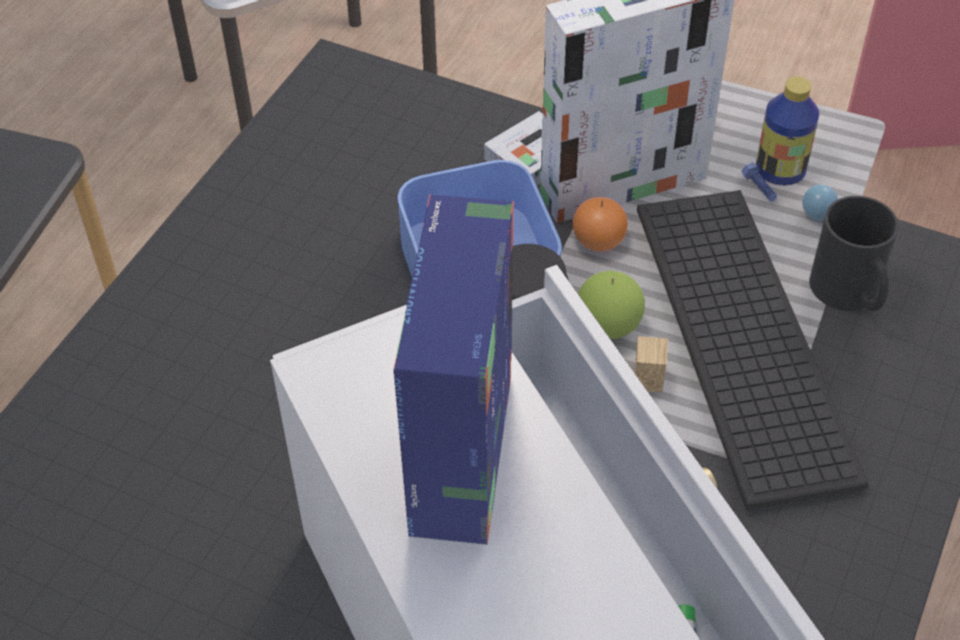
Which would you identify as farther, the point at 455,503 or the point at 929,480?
the point at 929,480

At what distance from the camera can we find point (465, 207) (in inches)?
41.57

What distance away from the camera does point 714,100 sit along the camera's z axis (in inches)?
65.98

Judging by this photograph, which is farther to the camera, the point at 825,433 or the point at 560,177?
the point at 560,177

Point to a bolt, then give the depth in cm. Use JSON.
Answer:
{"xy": [758, 180], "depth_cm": 175.6}

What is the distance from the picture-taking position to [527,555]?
1.113 metres

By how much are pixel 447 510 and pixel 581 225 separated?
0.649 metres

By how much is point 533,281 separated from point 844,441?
1.206 feet

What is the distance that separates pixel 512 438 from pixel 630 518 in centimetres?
17.4

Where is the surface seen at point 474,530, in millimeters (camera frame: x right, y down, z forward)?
(-4, 162, 1104)

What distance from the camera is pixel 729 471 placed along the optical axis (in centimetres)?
150.2

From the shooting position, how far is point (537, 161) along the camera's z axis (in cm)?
176.1

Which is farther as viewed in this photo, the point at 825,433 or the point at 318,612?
the point at 825,433

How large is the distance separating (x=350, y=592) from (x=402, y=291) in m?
0.464

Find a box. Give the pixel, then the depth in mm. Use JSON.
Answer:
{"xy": [629, 97], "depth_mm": 1617}

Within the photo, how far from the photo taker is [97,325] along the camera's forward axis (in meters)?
1.637

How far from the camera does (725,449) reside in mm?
1509

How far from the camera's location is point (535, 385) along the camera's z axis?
1.389 metres

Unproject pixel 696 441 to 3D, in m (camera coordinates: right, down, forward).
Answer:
(0.230, 0.129, 1.525)
